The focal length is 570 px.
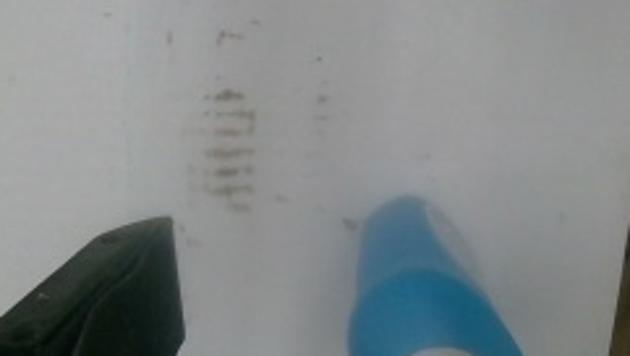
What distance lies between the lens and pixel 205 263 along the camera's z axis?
35.4cm

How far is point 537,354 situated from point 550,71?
0.168 metres

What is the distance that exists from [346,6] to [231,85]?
0.080 meters

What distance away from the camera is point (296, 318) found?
350 millimetres

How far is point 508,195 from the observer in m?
0.324

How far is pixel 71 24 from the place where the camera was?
1.141 feet

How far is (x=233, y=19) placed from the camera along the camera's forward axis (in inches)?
13.16

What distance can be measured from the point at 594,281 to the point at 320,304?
0.165 metres

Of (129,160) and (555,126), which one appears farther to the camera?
(129,160)

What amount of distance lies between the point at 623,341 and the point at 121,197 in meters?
0.413

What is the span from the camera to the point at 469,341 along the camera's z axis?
16.3 cm

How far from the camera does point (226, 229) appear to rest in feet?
1.147

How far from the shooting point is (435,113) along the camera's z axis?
1.066ft

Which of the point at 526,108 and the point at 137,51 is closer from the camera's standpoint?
the point at 526,108

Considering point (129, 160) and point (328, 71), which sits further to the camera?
point (129, 160)

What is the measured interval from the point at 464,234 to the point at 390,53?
0.113 meters

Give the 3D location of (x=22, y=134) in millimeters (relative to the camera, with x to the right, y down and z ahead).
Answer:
(-178, -26, 361)

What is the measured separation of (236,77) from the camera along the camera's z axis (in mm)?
338

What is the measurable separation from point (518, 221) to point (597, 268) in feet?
0.180

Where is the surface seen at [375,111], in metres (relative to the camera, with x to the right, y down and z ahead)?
(0.035, -0.038, 0.329)

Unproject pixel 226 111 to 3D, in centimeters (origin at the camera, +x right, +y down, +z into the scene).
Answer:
(-5.2, -3.9, 34.1)
